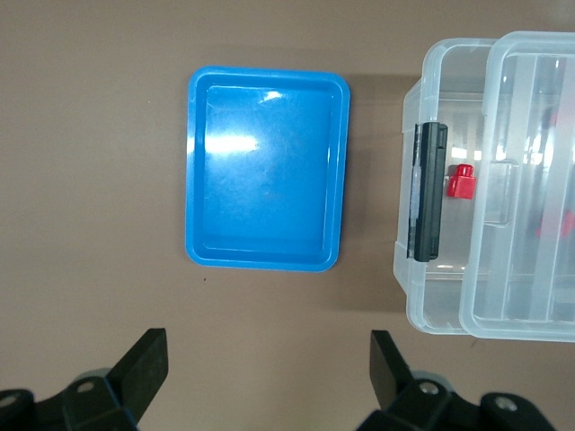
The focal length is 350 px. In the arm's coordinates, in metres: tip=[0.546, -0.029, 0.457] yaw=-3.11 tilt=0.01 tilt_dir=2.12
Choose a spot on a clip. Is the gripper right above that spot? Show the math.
Clip: at (429, 192)
Going straight down, the gripper lands at: (283, 229)
Error right in the picture ≈ 0.189 m
Error up in the picture ≈ 0.066 m
Picture right, in the arm's axes = (cos(yaw), sin(yaw)) = (cos(-3.11), sin(-3.11)) = (-1.000, -0.032)
Picture up, in the arm's axes = (-sin(yaw), cos(yaw)) = (0.032, -1.000)
Move = error right × picture right + error up × picture up = 0.189 × (-1.000, -0.032) + 0.066 × (0.032, -1.000) = (-0.187, -0.072) m
Target = tip + move = (0.546, -0.029) + (-0.187, -0.072) = (0.359, -0.101) m
Distance to move = √((-0.187)² + (-0.072)²) = 0.200 m
Lined up (within 0.02 m)? 0.200 ≥ 0.02, so no
